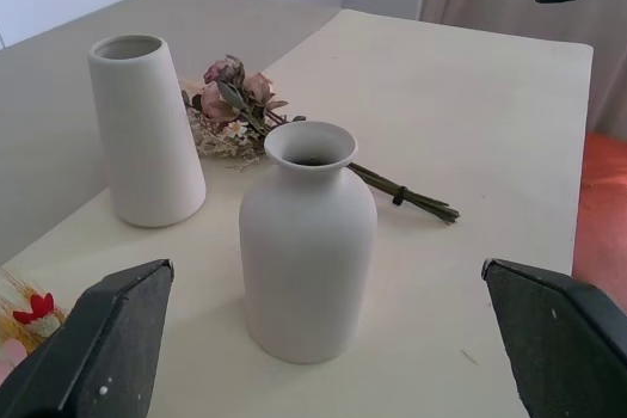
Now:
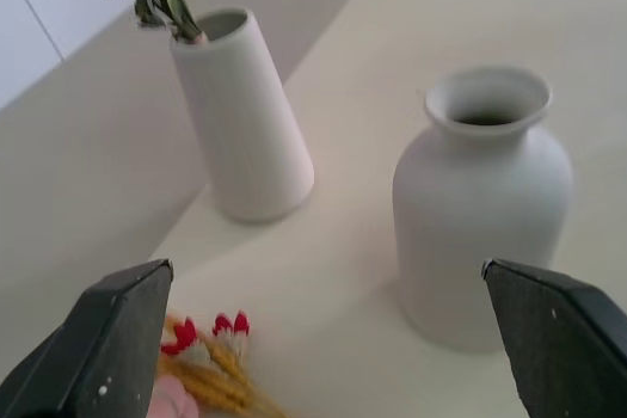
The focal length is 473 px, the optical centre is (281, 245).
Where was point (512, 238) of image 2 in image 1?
[326, 260]
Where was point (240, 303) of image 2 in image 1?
hidden
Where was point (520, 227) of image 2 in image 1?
[332, 252]
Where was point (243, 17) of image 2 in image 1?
[158, 44]
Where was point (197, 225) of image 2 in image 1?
[90, 221]
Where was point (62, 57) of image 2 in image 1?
[4, 46]
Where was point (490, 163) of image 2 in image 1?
[311, 194]
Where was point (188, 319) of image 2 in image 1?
[48, 295]
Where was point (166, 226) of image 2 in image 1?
[61, 217]
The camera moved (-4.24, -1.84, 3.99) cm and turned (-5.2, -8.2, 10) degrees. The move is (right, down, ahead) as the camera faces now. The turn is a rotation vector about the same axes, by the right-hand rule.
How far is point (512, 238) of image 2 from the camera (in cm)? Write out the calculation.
Match in image 1: (326, 260)
Lens distortion: small
With the camera's turn undone = (326, 260) rotated by (5.2, 8.2, -10) degrees = (394, 203)
Parallax in x = 394 − 512 = -118 px
Pixels from centre = 394 − 281 = 113 px
Depth = (focal length × move right − pixels from centre × move ahead) / parallax = (473 × (-4.24) − 113 × 3.99) / (-118) = (-2005.52 − 450.87) / (-118) = -2456.39 / (-118) = 20.8 cm
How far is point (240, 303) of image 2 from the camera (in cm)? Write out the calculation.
Match in image 1: hidden, so can't triangulate
Depth ≈ 32.5 cm
